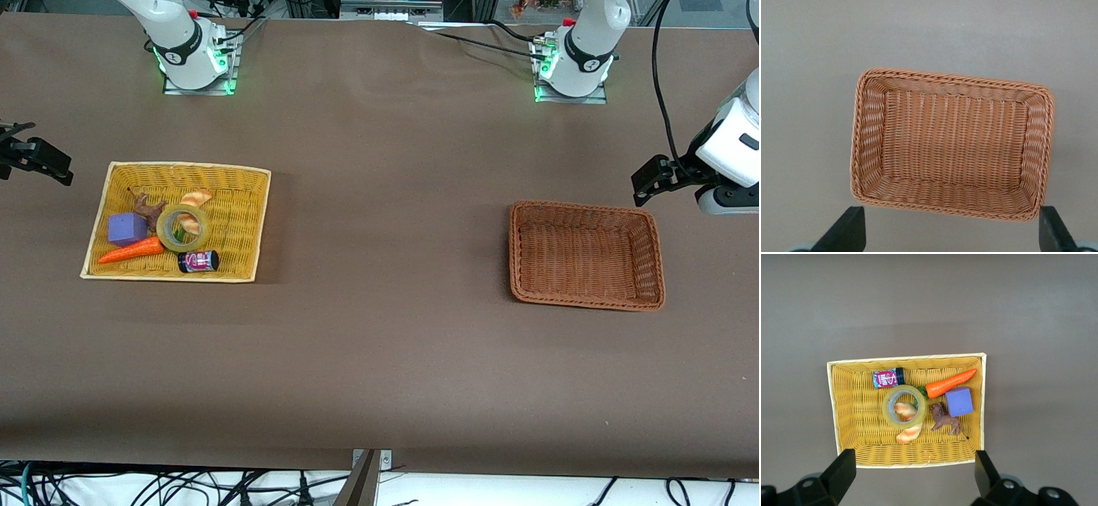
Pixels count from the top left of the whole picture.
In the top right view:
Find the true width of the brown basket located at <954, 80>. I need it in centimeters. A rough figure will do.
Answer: 24 centimeters
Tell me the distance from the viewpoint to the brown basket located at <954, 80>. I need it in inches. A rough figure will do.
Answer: 19 inches
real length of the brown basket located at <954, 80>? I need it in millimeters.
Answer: 334 millimeters
